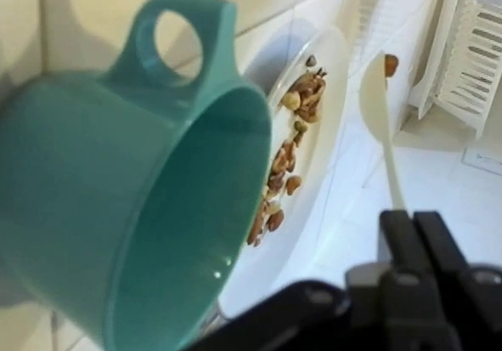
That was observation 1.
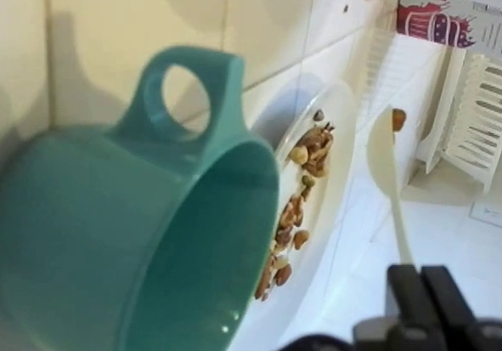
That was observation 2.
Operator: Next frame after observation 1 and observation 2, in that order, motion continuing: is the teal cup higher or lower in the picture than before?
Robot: lower
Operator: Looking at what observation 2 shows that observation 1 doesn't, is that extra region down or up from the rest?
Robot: up
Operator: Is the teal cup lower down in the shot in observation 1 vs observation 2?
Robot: no
